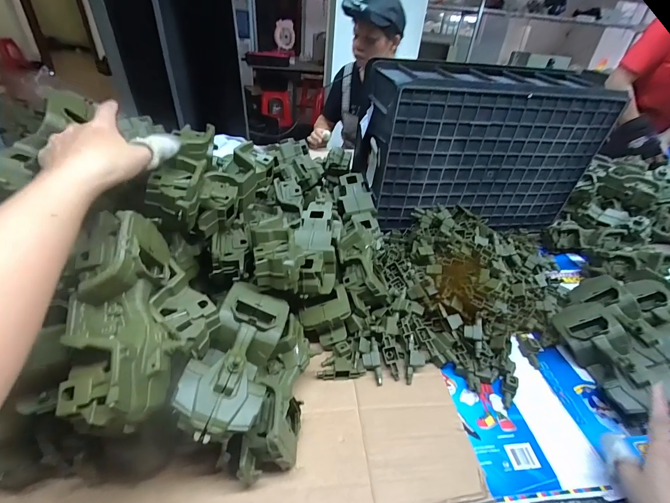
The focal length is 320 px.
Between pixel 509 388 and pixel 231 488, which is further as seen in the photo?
pixel 509 388

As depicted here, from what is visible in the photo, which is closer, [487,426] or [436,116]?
[487,426]

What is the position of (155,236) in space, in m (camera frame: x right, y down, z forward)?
(-0.179, -0.015, 0.322)

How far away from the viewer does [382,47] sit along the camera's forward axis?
1.151 meters

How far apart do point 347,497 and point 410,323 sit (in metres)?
0.246

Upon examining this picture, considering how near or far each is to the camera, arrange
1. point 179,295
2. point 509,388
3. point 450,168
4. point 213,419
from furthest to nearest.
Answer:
point 450,168, point 509,388, point 179,295, point 213,419

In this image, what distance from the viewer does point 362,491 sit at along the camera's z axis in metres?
0.350

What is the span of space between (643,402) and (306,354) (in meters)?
0.428

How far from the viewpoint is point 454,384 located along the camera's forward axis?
469 mm

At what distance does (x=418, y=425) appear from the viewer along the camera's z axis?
0.419 m

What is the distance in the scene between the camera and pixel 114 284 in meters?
0.270

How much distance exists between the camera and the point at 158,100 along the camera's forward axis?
826 mm

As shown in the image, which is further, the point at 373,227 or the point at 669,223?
the point at 669,223

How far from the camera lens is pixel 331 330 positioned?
1.610 ft

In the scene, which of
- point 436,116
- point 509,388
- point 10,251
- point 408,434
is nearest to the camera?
point 10,251

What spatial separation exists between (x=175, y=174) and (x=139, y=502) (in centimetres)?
34.8

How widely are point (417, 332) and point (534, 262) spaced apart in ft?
1.101

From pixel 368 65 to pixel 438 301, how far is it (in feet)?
1.602

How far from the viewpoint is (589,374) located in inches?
19.35

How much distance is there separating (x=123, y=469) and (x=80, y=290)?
0.203 m

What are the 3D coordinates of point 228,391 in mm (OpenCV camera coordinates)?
(-99, 131, 302)

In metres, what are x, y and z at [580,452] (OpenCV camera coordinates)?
(0.321, 0.263, 0.423)

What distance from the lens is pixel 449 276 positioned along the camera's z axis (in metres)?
0.538
